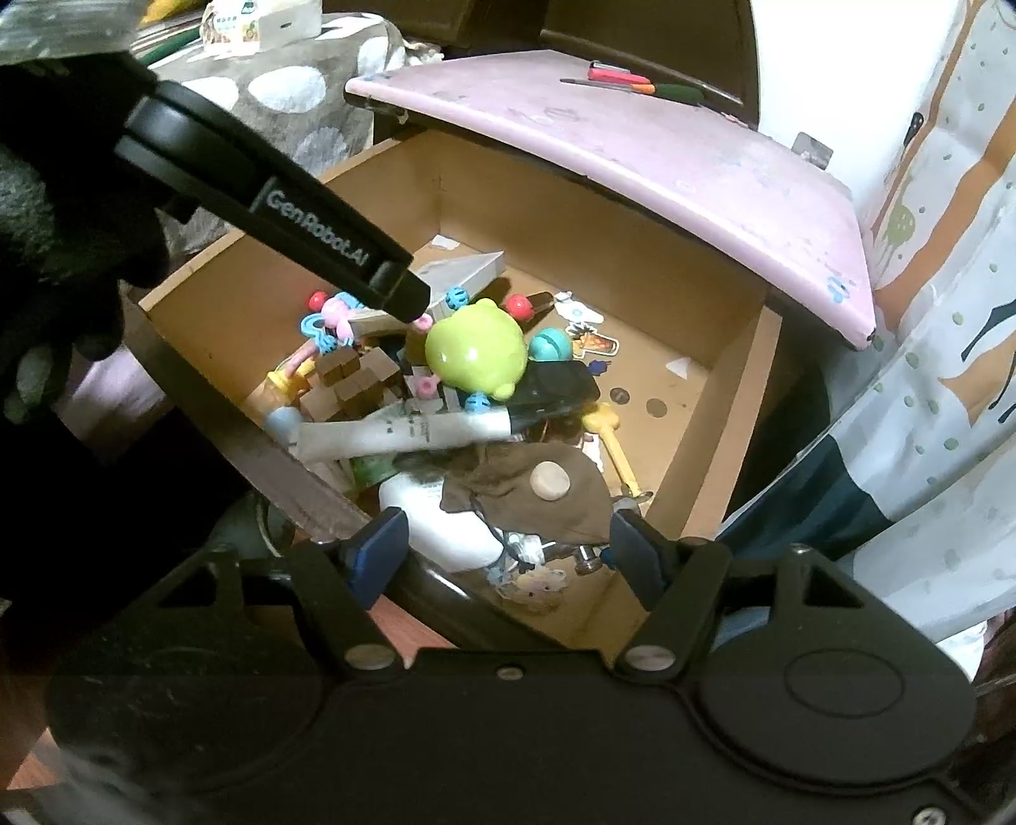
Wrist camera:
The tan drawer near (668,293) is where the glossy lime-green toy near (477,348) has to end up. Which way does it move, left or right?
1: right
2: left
1

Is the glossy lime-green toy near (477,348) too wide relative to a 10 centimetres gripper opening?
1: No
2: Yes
1

